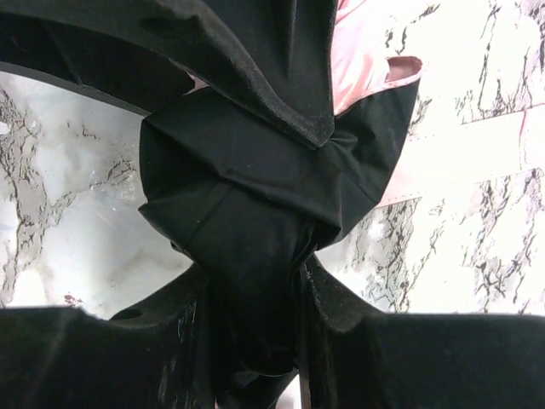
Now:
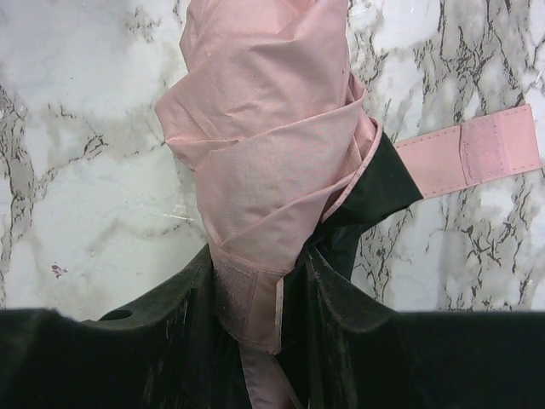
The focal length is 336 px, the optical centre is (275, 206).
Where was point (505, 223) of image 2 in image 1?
[513, 261]
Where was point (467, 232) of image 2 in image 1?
[481, 267]
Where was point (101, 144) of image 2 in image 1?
[129, 169]
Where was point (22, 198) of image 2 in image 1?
[31, 224]
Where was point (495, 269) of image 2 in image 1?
[499, 300]
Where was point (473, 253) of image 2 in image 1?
[483, 286]
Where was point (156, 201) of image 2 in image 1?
hidden
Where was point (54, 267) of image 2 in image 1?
[67, 297]
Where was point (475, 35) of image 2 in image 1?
[511, 89]
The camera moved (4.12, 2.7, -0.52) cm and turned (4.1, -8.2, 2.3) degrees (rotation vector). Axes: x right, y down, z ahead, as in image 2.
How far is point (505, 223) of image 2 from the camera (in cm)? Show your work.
Same point in image 1: (513, 261)
Lens distortion: small
With the camera's turn undone = (513, 261) rotated by (-4.1, 8.2, -2.3) degrees = (601, 283)
Shift in x = 601 - 505 = 96 px
Pixels from centre = 601 - 275 = 326 px
Depth = (focal length · move right - pixels from centre · move ahead) / shift = (336 · 4.12 - 326 · (-0.52)) / 96 = (1384.32 - (-169.52)) / 96 = 1553.84 / 96 = 16.2 cm
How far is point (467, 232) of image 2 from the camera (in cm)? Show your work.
Same point in image 1: (481, 267)
Lens distortion: small
With the camera's turn undone = (481, 267) rotated by (-4.1, 8.2, -2.3) degrees = (561, 290)
Shift in x = 561 - 467 = 94 px
Pixels from centre = 561 - 275 = 286 px
Depth = (focal length · move right - pixels from centre · move ahead) / shift = (336 · 4.12 - 286 · (-0.52)) / 94 = (1384.32 - (-148.72)) / 94 = 1533.04 / 94 = 16.3 cm
